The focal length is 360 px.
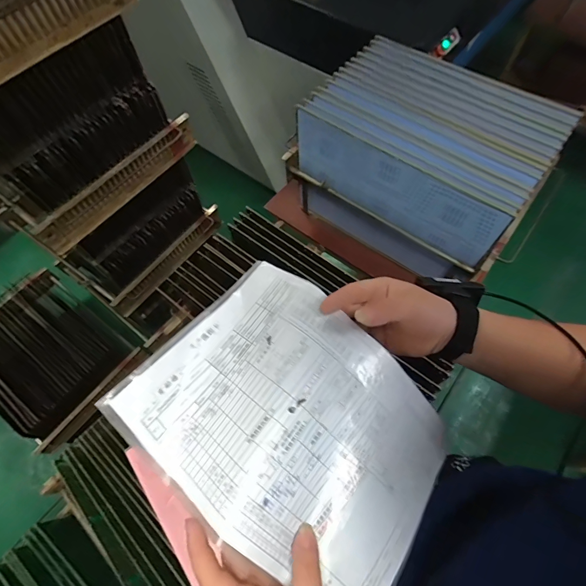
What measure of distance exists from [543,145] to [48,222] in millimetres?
1024

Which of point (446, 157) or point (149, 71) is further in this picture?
point (149, 71)

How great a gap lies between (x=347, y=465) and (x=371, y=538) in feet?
0.200

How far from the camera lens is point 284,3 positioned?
1138mm

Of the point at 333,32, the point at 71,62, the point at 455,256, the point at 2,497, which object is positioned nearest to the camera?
the point at 71,62

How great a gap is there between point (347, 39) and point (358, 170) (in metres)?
0.503

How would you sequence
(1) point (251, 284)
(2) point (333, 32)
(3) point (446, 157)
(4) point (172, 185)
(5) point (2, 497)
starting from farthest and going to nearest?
(5) point (2, 497), (2) point (333, 32), (4) point (172, 185), (3) point (446, 157), (1) point (251, 284)

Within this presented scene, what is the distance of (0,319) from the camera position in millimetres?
1241

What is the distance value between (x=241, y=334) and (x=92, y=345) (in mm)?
1051

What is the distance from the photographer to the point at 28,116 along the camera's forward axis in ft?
2.040

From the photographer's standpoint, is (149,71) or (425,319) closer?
(425,319)

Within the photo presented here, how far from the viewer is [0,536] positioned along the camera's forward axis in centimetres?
123.4

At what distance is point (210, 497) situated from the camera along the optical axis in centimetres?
28.4

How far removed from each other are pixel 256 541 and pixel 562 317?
8.370ft

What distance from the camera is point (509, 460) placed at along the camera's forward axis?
124.0cm

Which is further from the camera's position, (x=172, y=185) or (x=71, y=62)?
(x=172, y=185)

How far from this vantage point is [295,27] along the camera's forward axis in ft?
3.905

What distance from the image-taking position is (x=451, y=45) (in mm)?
1125

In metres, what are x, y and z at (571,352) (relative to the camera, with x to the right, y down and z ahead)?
(0.272, 0.059, 0.347)

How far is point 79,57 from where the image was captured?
63.0 cm

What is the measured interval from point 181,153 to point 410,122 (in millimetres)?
551

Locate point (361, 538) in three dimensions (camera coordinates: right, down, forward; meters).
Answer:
(0.058, 0.207, 0.301)

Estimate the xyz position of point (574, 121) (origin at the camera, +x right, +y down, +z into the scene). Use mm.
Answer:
(580, -352, 732)
